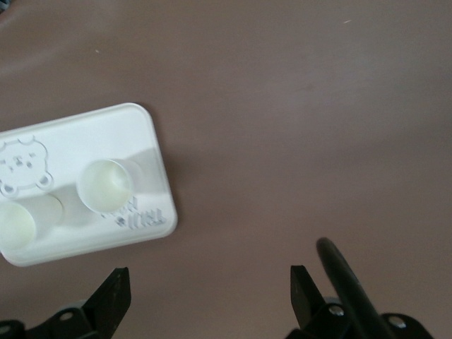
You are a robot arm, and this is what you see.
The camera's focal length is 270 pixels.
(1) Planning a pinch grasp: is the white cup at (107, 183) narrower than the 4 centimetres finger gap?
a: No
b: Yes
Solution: a: No
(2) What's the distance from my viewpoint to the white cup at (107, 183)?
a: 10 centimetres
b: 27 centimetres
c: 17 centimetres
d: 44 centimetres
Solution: d: 44 centimetres
